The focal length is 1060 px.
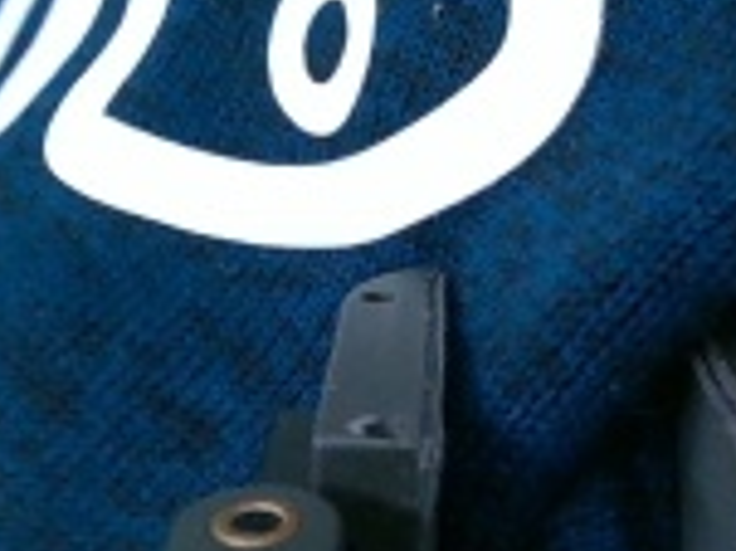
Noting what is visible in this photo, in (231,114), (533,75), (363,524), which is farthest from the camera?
(231,114)

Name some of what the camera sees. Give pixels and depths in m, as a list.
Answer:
- knit [138,255]: 0.117 m

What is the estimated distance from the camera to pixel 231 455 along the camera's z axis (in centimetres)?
10.1

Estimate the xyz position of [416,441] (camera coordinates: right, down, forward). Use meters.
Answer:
(0.003, 0.011, 0.069)

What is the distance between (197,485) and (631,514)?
4.0 centimetres

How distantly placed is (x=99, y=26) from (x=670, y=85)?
0.270 ft

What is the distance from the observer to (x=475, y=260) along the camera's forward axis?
90 mm

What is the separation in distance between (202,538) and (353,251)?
0.128 ft

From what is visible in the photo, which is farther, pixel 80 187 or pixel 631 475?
pixel 80 187

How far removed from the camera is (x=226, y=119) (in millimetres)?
115

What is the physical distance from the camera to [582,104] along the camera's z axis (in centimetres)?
8.8

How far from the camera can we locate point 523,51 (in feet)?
0.304

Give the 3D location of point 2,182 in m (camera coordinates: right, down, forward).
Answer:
(-0.047, -0.012, 0.141)

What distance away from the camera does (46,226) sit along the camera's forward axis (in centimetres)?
12.9

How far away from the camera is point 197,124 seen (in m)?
0.118

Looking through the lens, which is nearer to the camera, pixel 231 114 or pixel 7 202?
pixel 231 114

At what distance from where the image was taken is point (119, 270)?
118 mm
